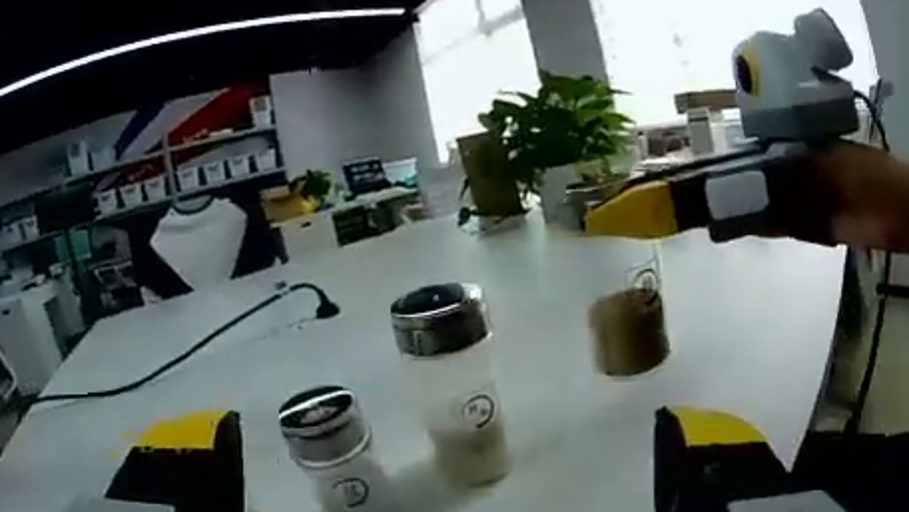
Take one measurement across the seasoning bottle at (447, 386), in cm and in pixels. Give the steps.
True size ≈ 4.2 cm
Edge pixels: (420, 392), (494, 377)
Size in pixels = √((494 - 420)² + (392 - 377)²) = 76 px
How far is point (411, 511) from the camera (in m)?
0.213
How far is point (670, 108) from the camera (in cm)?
221.0
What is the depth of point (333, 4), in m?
3.731
